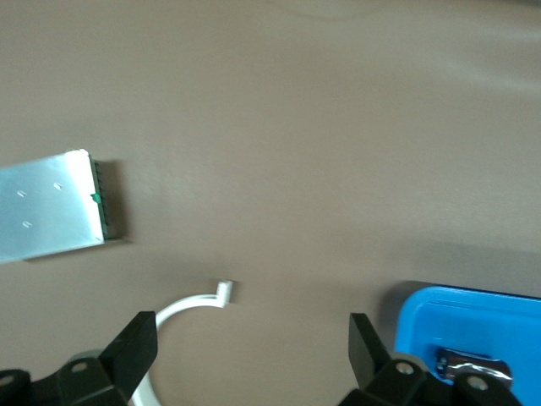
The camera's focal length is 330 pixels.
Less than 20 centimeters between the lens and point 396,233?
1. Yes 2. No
2
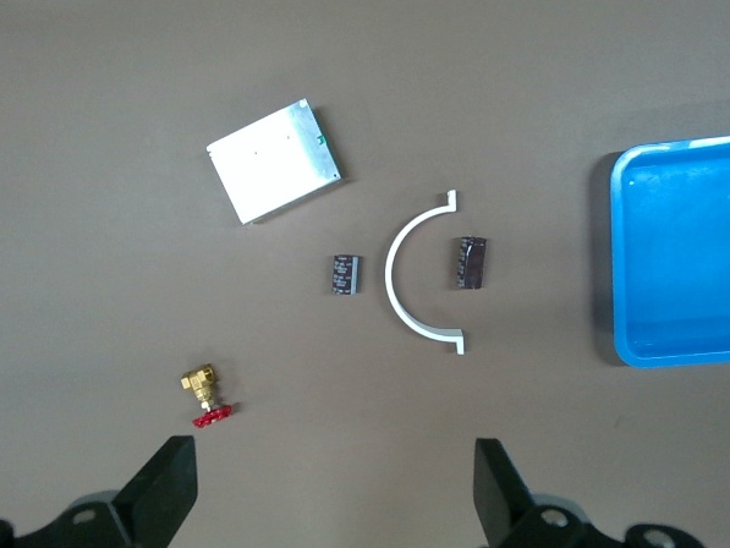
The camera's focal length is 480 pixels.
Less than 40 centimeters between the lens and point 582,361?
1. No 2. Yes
1
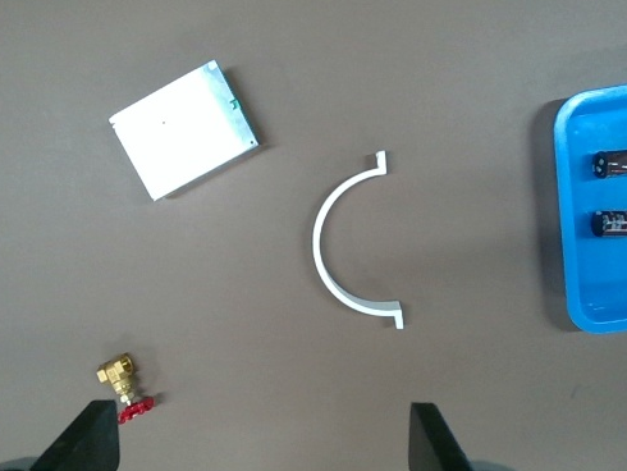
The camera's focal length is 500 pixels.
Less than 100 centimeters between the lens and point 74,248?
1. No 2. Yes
2
